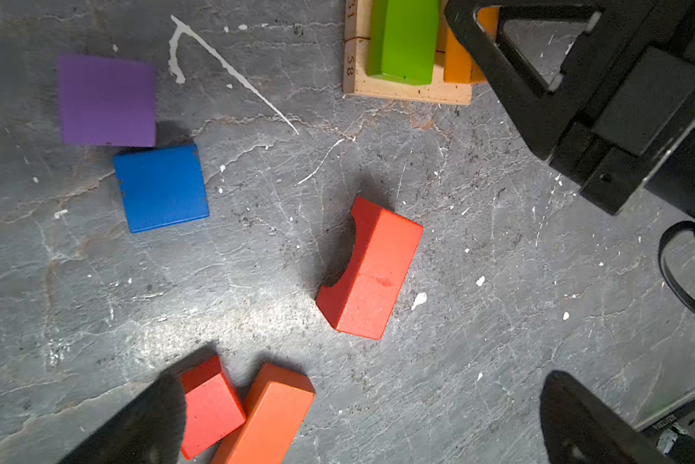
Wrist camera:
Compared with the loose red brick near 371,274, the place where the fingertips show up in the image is lower.
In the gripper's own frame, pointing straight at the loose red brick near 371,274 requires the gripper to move down.
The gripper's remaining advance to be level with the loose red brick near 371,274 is 85 millimetres.
